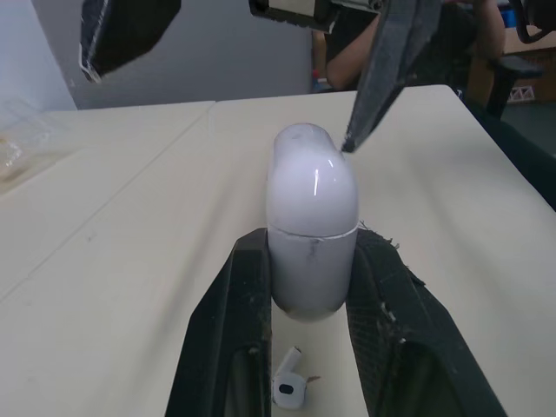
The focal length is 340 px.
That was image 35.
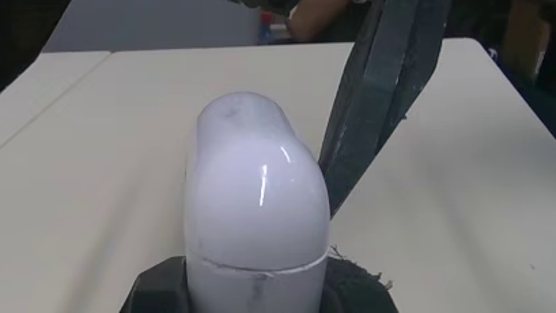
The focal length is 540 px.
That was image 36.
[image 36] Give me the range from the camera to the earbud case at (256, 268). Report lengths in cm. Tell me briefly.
7.1 cm from the camera.
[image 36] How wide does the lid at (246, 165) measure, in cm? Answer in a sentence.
I'd estimate 1.9 cm.
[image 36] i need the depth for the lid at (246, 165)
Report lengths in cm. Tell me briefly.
About 7.2 cm.
